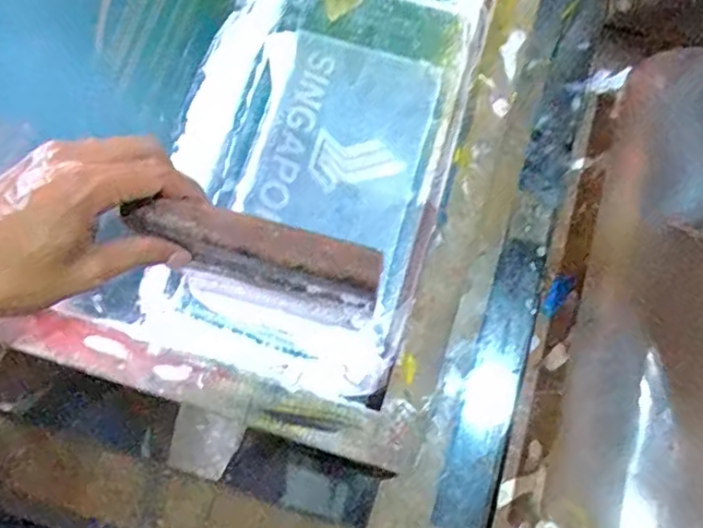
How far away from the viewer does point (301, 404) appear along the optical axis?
383mm

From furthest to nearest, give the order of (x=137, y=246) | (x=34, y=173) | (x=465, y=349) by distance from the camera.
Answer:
(x=465, y=349)
(x=137, y=246)
(x=34, y=173)

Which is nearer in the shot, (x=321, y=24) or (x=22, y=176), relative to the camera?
(x=22, y=176)

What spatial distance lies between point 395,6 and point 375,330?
0.858ft

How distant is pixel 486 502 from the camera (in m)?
0.41

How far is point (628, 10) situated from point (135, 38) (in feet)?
1.29

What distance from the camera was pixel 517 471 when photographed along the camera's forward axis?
0.41 m

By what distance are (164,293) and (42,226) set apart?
0.15 metres

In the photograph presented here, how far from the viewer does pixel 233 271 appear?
1.279ft

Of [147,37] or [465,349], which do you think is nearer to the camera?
[465,349]

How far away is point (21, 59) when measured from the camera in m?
0.52

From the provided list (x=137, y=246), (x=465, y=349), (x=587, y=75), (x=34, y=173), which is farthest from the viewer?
(x=587, y=75)

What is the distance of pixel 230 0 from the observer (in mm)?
505

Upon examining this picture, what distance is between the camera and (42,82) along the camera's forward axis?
0.50m

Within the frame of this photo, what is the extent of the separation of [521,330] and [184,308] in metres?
0.24

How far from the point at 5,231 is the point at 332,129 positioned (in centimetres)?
25.1

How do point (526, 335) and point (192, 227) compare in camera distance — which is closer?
point (192, 227)

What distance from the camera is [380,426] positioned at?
37.8cm

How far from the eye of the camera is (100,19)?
50.3 centimetres

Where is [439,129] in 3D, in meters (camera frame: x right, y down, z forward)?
(0.067, -0.102, 0.470)

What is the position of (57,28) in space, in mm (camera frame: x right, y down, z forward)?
(-246, -197, 520)

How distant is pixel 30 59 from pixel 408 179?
12.92 inches

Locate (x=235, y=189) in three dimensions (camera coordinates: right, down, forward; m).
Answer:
(-0.086, -0.055, 0.462)
